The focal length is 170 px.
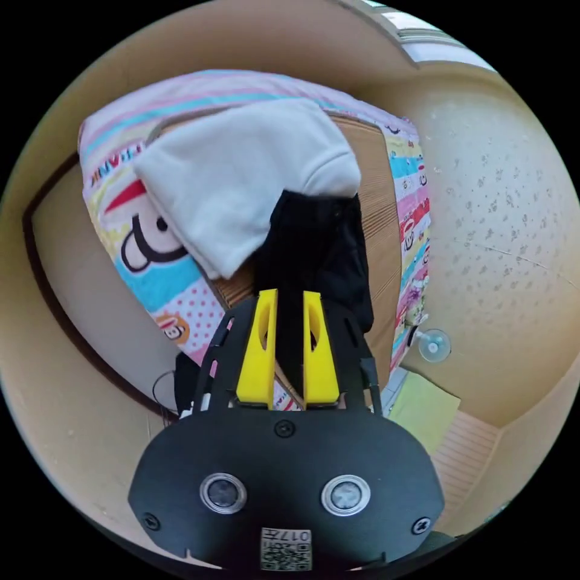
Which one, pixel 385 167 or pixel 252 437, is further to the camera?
pixel 385 167

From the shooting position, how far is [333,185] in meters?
0.22

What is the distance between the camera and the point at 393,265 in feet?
2.31

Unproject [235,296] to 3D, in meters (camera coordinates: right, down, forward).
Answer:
(-0.100, 0.002, 0.298)

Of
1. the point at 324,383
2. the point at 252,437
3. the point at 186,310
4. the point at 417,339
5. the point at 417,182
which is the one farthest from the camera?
the point at 417,339

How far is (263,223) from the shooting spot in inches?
8.95

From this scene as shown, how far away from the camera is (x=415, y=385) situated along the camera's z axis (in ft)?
6.11

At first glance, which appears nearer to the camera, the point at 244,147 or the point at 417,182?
the point at 244,147

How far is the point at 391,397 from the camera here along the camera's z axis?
6.197 ft

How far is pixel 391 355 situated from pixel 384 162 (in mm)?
1298

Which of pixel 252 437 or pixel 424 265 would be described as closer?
pixel 252 437

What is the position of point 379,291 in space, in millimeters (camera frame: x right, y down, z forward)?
(377, -19, 677)

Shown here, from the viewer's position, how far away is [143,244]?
0.581ft

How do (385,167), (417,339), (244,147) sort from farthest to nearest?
1. (417,339)
2. (385,167)
3. (244,147)

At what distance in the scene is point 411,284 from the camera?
1.02m

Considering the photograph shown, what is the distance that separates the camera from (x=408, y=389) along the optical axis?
6.113 feet

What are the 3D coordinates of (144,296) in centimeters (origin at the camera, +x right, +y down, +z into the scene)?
(-22.5, 0.1, 20.4)

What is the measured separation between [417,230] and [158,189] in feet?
3.90

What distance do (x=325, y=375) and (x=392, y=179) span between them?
801 millimetres

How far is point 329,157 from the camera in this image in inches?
7.92

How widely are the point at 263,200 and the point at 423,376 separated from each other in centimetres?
286.8

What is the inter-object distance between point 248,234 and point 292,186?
0.311 ft

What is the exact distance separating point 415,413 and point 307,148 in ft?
9.31
